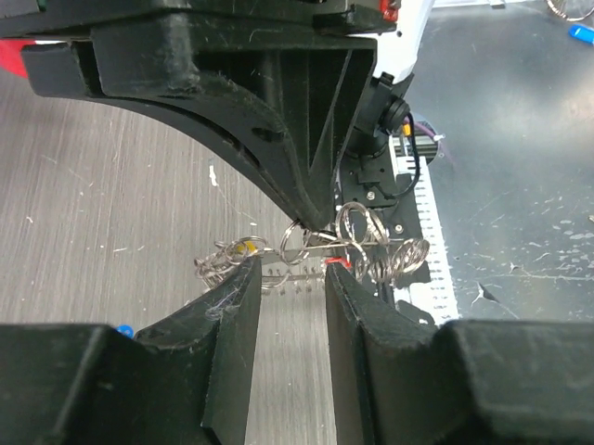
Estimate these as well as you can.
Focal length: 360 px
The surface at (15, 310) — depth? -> 430mm
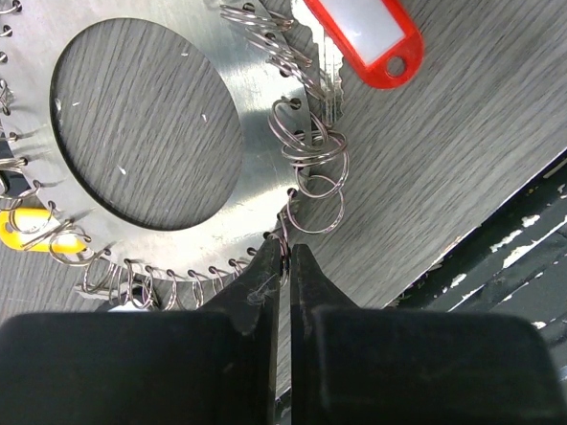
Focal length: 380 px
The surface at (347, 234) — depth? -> 150mm
